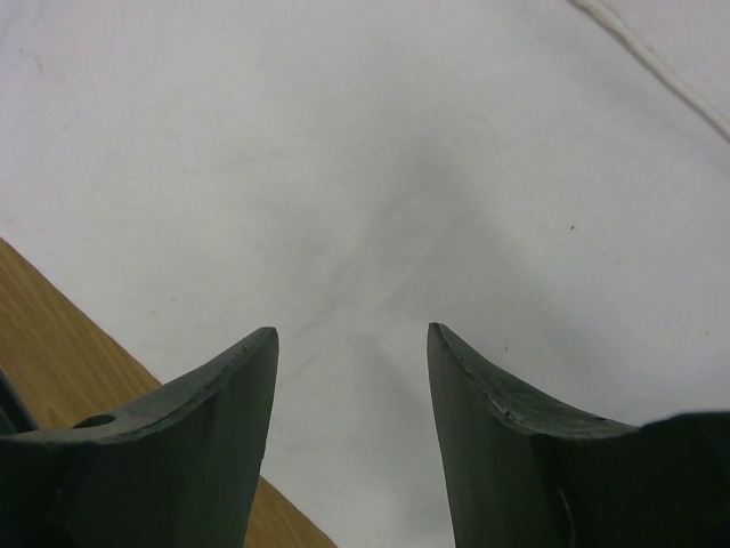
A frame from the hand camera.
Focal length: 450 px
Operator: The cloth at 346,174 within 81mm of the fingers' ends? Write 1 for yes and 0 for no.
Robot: 0
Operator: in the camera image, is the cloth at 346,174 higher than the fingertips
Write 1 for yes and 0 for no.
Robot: 1
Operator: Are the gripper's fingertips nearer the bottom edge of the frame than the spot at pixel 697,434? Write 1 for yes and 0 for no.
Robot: 0
